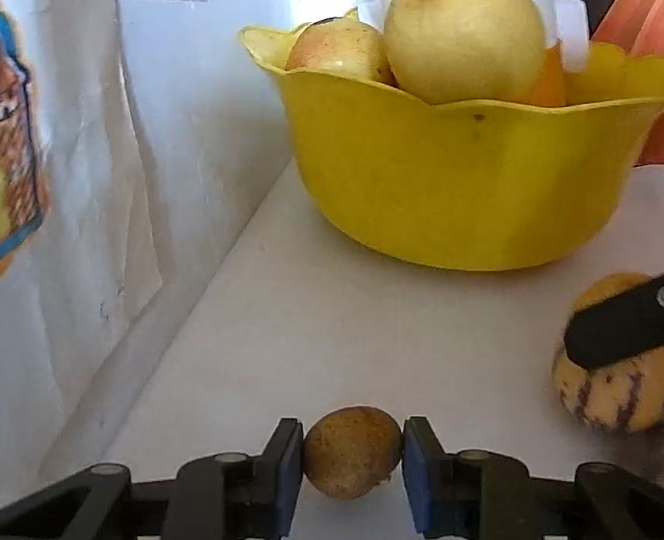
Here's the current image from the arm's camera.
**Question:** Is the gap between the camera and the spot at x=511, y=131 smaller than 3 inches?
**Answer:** no

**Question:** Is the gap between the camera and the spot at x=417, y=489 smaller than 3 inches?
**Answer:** no

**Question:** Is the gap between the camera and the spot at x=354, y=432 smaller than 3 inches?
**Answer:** no

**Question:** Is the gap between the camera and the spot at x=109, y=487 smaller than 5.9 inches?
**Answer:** yes

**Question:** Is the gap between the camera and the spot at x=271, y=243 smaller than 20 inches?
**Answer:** yes

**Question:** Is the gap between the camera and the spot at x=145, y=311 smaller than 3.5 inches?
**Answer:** no

